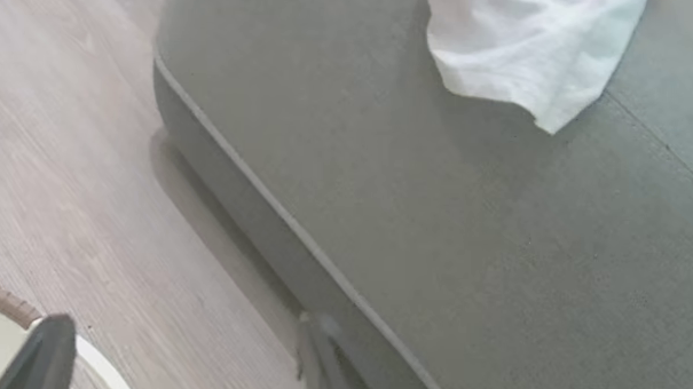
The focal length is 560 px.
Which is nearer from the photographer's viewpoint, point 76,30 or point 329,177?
point 329,177

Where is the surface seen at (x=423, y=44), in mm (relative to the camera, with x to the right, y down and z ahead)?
(49, -102, 424)

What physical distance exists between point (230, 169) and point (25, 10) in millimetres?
407

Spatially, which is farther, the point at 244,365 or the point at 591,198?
the point at 244,365

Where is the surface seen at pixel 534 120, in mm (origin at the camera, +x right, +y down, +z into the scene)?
(115, -45, 402)

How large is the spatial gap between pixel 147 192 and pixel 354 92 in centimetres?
27.2

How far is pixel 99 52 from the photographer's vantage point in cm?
71.8

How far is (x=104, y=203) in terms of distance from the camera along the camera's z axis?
1.810ft

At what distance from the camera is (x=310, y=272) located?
0.523m

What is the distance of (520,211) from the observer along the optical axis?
411 millimetres

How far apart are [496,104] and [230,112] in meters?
0.229

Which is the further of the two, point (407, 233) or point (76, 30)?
point (76, 30)

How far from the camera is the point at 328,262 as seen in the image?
0.495 metres

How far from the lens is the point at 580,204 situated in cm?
39.7

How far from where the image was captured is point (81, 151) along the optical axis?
581 mm

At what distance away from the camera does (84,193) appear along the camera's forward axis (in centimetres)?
54.4

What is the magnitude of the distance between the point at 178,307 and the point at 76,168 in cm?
19.2
